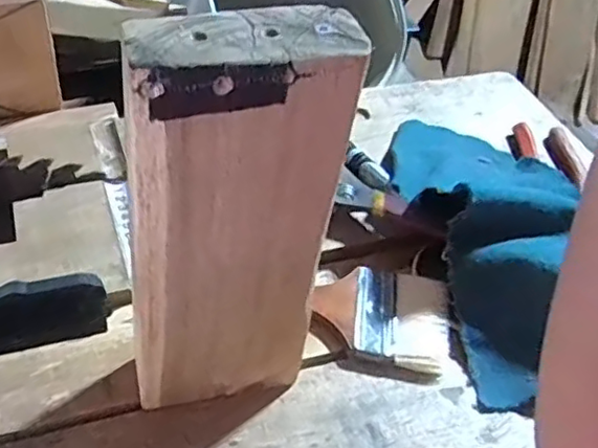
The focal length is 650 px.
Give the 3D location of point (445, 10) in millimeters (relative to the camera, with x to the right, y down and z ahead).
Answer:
(536, -788, 2431)

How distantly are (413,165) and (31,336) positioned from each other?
32.1cm

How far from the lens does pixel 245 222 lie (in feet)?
0.98

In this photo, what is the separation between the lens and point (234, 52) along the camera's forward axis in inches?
9.55

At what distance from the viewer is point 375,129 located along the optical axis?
616mm

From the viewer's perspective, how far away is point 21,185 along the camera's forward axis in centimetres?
49.3

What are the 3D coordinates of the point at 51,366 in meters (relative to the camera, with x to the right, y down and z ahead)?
(-0.155, 0.090, 0.401)

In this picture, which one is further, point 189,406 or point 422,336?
point 422,336

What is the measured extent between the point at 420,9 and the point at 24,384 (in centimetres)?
244.8

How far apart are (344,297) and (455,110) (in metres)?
0.28

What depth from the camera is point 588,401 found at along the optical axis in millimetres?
289

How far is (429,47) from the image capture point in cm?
248.5

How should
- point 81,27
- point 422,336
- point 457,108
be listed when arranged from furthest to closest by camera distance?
1. point 81,27
2. point 457,108
3. point 422,336

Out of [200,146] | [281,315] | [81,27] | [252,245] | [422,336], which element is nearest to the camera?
[200,146]

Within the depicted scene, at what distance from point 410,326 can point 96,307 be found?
8.24 inches

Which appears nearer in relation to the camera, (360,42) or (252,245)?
(360,42)

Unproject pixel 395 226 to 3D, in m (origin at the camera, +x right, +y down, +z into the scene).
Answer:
(0.071, 0.001, 0.501)

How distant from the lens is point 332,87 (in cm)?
26.1

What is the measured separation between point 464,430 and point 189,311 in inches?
7.66

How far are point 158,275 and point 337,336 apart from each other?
0.17 meters

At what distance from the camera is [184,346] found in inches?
14.09

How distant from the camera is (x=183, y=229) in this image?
0.29 metres

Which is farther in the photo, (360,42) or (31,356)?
(31,356)
